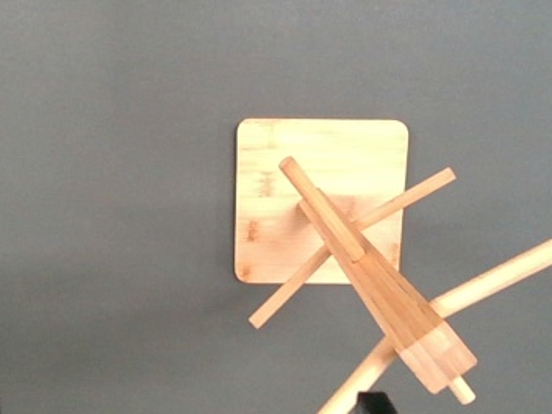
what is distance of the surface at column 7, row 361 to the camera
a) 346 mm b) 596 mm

b

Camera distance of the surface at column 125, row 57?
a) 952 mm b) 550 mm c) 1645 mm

b

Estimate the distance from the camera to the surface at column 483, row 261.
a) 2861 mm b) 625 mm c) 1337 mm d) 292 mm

b

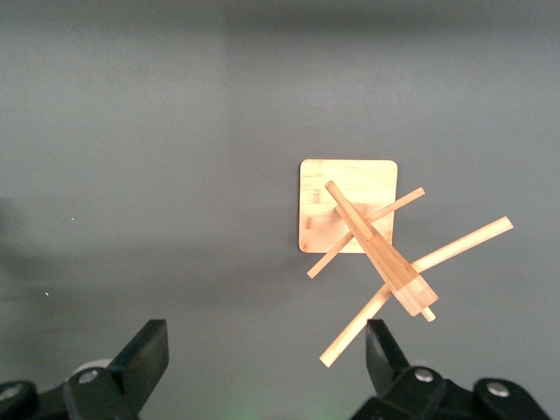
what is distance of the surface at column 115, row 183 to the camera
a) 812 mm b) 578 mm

b

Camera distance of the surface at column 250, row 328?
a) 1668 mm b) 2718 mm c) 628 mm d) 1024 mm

c

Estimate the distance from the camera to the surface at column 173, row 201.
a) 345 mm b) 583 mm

b

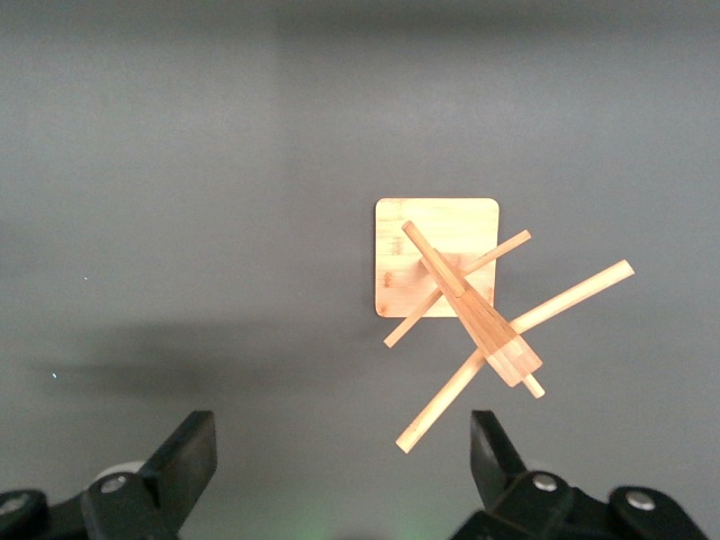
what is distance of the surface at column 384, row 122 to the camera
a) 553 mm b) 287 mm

a

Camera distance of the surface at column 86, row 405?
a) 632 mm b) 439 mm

a

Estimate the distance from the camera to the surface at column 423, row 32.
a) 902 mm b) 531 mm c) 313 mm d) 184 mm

b

